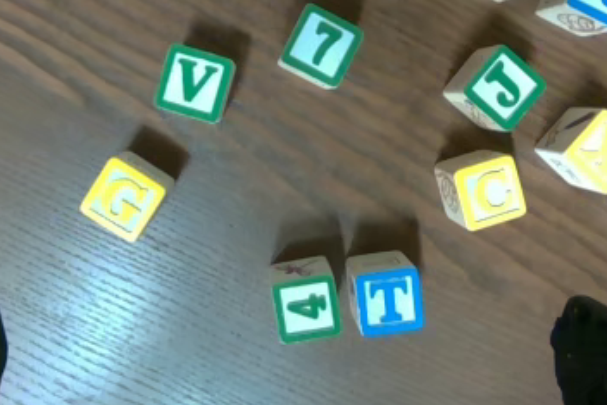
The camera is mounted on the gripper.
**is the gripper right of the yellow cube at (x=130, y=188)
Answer yes or no.**
yes

**how far do I still have to push forward to be even with the B-sided cube at (x=495, y=88)
Give it in inches.**
roughly 6.8 in

**Camera view: the B-sided cube at (x=495, y=88) left or right of the gripper?**
right

